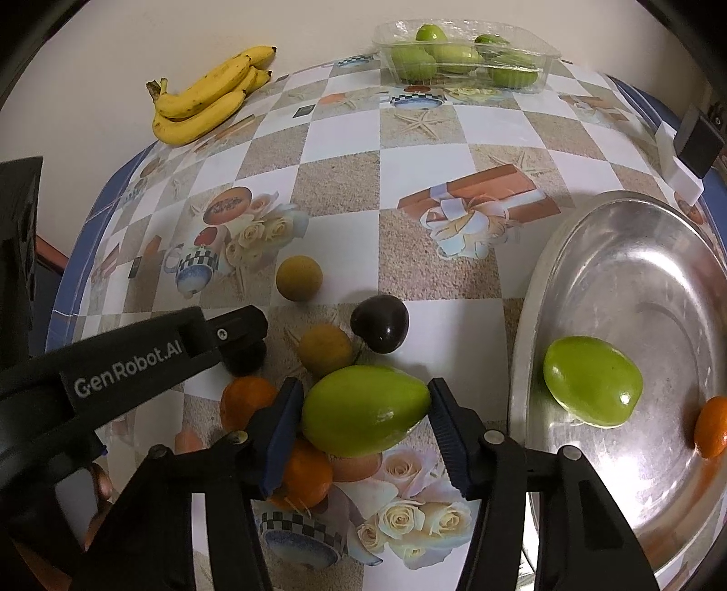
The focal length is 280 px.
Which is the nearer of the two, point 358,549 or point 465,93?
point 358,549

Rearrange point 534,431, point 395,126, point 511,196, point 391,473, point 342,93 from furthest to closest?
point 342,93 → point 395,126 → point 511,196 → point 391,473 → point 534,431

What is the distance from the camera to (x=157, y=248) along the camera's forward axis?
22.0cm

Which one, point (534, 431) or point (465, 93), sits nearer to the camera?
point (534, 431)

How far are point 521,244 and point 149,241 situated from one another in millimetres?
338

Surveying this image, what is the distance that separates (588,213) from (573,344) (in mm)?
70

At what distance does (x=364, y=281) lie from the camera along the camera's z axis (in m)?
0.154

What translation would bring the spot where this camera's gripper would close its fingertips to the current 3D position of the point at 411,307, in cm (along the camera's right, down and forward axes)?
(2.5, -3.9, 1.4)

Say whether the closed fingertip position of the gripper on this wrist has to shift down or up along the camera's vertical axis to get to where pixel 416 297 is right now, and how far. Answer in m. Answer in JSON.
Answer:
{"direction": "up", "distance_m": 0.044}

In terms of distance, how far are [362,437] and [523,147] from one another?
221 mm

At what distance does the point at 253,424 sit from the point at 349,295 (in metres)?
0.090

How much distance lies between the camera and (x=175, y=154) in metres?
0.298

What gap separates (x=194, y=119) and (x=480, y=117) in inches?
14.30

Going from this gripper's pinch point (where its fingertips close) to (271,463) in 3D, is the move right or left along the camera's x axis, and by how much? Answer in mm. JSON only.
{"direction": "left", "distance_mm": 28}

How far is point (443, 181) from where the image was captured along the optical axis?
16.4 cm

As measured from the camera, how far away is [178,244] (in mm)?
210

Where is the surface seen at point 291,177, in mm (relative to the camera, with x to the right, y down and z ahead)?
(-56, -107, 198)

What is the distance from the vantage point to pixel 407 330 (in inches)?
5.18

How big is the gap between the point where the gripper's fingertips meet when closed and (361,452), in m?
0.034

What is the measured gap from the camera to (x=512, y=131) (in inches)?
6.54

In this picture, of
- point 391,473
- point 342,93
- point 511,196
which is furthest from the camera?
point 342,93

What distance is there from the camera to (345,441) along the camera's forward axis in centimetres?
9.9

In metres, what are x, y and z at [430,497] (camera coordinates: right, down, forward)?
(0.033, 0.089, 0.110)

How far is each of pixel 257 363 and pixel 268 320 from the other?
0.028 m

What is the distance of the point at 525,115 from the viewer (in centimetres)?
17.0

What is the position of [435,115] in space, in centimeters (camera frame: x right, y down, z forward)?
(6.2, -16.8, 18.8)

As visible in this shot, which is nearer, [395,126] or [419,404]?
[419,404]
